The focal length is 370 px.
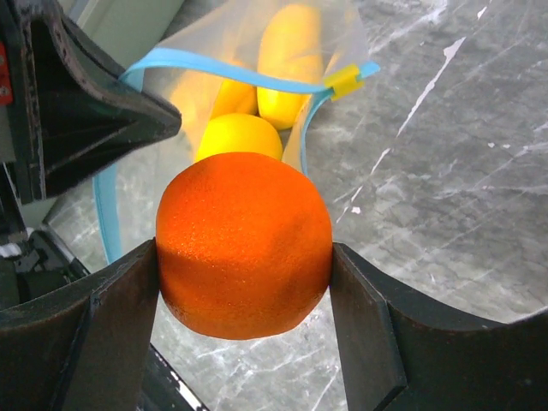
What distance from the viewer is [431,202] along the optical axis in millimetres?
322

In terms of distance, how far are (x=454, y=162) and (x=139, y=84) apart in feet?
0.864

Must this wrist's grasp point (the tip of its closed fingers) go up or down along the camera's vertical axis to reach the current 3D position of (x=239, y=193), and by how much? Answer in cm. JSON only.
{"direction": "up", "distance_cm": 2.2}

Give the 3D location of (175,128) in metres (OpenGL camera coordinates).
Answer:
(-0.053, 0.041, -0.198)

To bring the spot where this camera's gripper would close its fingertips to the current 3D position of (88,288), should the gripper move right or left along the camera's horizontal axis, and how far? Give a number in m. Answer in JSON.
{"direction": "left", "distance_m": 0.037}

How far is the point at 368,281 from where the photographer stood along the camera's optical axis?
10.0 centimetres

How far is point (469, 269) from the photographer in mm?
305

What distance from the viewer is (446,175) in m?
0.320

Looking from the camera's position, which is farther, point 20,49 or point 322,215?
point 322,215

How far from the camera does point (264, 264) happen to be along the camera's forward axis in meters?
0.120

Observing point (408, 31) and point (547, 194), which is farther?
point (408, 31)

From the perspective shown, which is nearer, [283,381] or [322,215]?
[322,215]

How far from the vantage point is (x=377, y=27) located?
0.356 meters

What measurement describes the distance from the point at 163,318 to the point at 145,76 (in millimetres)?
318

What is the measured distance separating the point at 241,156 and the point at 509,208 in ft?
0.843

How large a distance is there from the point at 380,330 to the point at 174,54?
0.132m

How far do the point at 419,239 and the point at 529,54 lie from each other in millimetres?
174

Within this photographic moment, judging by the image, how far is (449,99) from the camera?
325mm

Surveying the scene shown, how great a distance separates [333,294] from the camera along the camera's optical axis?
13.6 centimetres

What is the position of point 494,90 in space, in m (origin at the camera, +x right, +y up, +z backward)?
(0.183, 0.096, -0.312)

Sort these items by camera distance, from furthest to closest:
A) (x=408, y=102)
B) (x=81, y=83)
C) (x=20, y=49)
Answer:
(x=408, y=102) > (x=81, y=83) > (x=20, y=49)

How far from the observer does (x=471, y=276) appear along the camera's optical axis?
0.305 meters

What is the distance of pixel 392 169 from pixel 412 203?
1.36 inches

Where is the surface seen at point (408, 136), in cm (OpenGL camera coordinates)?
(11.9, 6.2, -33.5)

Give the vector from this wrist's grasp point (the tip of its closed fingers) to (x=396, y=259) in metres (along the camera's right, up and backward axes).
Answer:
(0.117, -0.029, -0.179)

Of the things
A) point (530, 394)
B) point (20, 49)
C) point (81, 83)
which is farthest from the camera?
point (81, 83)

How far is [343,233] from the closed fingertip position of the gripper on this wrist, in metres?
0.213
